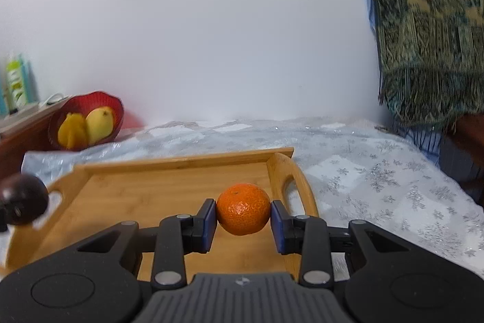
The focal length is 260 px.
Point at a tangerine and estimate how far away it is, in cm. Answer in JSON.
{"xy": [243, 206], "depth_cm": 13.3}
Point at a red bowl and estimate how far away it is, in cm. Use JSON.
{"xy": [82, 104], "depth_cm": 63.3}
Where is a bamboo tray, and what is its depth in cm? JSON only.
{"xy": [101, 196], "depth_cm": 33.3}
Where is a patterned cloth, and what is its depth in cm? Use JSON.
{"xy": [445, 28], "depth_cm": 46.6}
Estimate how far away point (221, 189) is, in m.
0.332
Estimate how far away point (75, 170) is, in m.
0.367
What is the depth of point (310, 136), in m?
0.503
